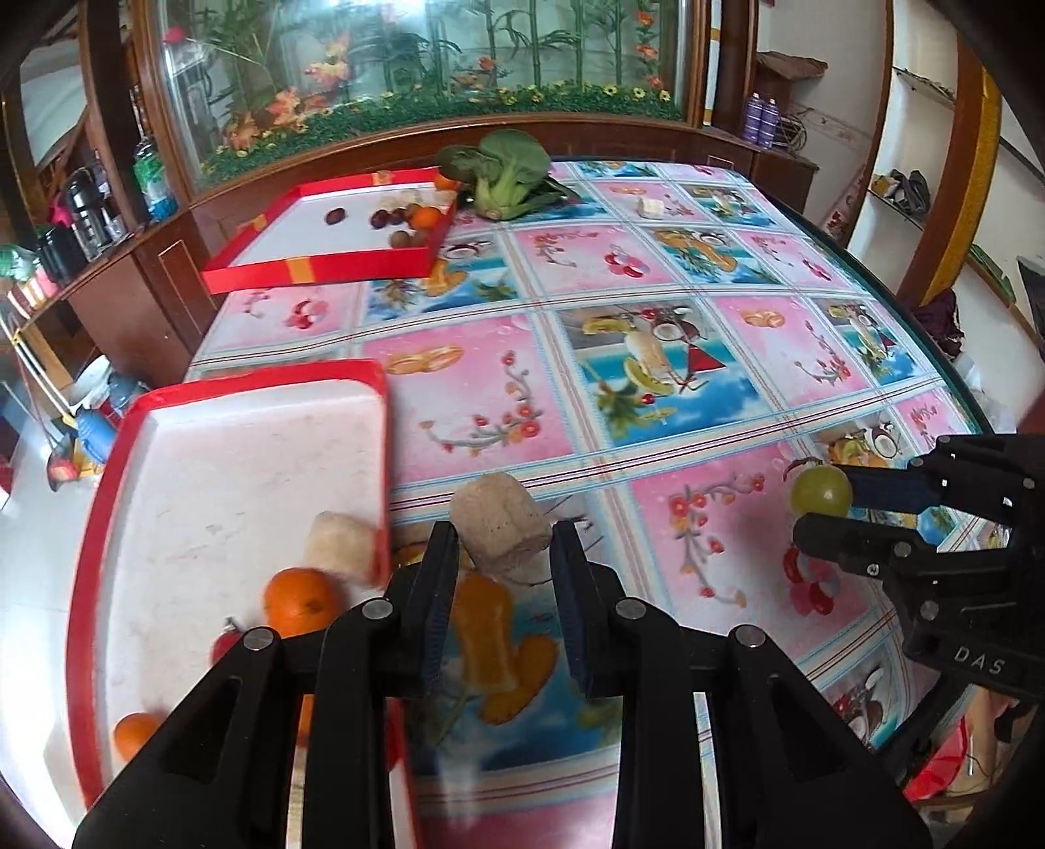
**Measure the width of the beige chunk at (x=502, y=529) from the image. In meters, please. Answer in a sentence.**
The estimated width of the beige chunk at (x=502, y=529) is 0.024 meters.

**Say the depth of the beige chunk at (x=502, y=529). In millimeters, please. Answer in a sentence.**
From where the picture was taken, the beige chunk at (x=502, y=529) is about 107 millimeters away.

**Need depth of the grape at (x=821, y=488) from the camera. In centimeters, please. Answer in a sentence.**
From the viewpoint of this photo, the grape at (x=821, y=488) is 11.5 centimeters away.

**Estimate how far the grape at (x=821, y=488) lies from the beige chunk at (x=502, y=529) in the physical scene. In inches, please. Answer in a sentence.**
The distance separating the beige chunk at (x=502, y=529) and the grape at (x=821, y=488) is roughly 4.7 inches.

